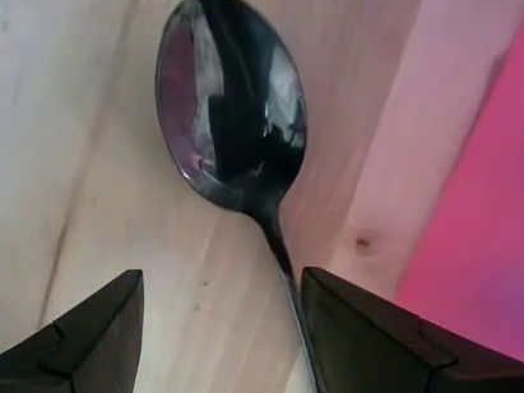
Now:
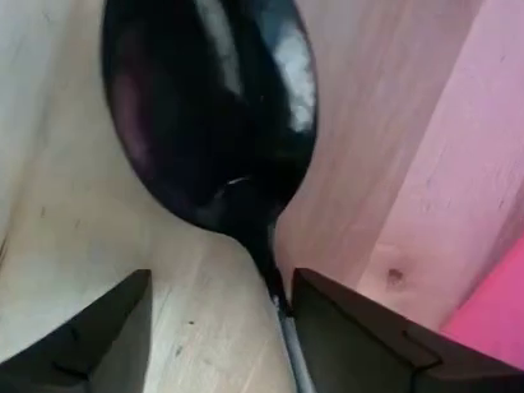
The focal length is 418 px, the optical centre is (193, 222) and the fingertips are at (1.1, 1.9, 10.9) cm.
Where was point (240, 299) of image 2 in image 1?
[246, 263]
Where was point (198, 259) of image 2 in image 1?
[210, 234]
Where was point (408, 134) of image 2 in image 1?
[366, 124]
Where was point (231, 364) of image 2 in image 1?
[239, 317]
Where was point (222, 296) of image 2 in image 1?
[232, 262]
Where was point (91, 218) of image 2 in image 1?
[130, 206]
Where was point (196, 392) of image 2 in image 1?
[212, 342]
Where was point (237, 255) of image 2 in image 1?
[241, 230]
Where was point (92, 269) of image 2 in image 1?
[130, 246]
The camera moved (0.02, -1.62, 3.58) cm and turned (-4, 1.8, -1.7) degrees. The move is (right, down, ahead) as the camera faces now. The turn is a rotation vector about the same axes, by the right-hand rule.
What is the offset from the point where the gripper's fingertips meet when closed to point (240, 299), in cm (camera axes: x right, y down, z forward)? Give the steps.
Same point in image 1: (246, 263)
Lens distortion: small
With the camera's turn undone = (246, 263) rotated by (4, -1.8, 1.7) degrees = (232, 235)
Parallax in y = 235 - 299 = -64 px
Pixels from centre = 235 - 222 = 13 px
Depth = (focal length * move down - pixels from centre * move ahead) / parallax = (418 * (-1.62) - 13 * 3.58) / (-64) = (-677.16 - 46.54) / (-64) = -723.7 / (-64) = 11.3 cm
Right of the camera = (x - centre x) * depth / focal length = (240 - 193) * 11.3 / 418 = 1.3 cm
Down from the camera = (y - centre y) * depth / focal length = (299 - 222) * 11.3 / 418 = 2.1 cm
From the fingertips = (right, down, depth) - fingertips = (1.3, 2.1, 11.3) - (1.1, 1.9, 10.9) = (0.2, 0.2, 0.4) cm
Between the fingers? yes
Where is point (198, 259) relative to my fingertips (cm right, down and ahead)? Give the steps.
Same point in image 1: (210, 234)
Lens distortion: small
With the camera's turn undone = (210, 234) rotated by (4, -1.8, 1.7) degrees = (197, 205)
Parallax in y = 205 - 259 = -54 px
Pixels from centre = 205 - 222 = -17 px
Depth = (focal length * move down - pixels from centre * move ahead) / parallax = (418 * (-1.62) - (-17) * 3.58) / (-54) = (-677.16 - (-60.86)) / (-54) = -616.3 / (-54) = 11.4 cm
Right of the camera = (x - centre x) * depth / focal length = (198 - 193) * 11.4 / 418 = 0.1 cm
Down from the camera = (y - centre y) * depth / focal length = (259 - 222) * 11.4 / 418 = 1.0 cm
From the fingertips = (right, down, depth) - fingertips = (0.1, 1.0, 11.4) - (1.1, 1.9, 10.9) = (-1.0, -0.9, 0.5) cm
Between the fingers? maybe
